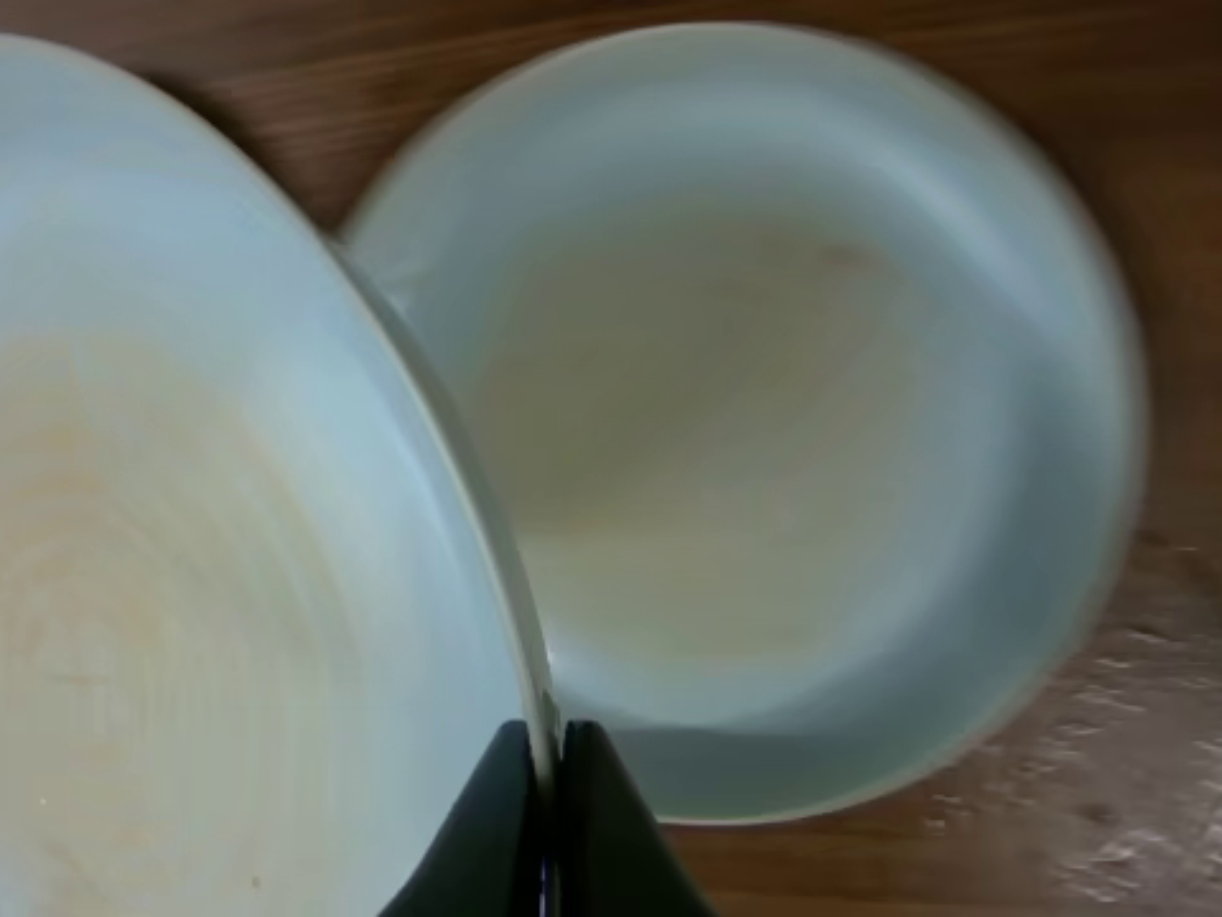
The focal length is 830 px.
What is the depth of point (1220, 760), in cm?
20.6
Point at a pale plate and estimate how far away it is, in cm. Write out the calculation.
Pixel: (747, 278)
Edges: (513, 518), (1100, 247)
Span in pixels = sqrt((1100 - 513)^2 + (518 - 247)^2) = 647 px
Actual span ≈ 15.3 cm
Depth = focal length * actual span / span in pixels = 830 * 15.3 / 647 = 19.6 cm
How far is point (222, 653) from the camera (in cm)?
12.8
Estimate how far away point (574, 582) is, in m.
0.217
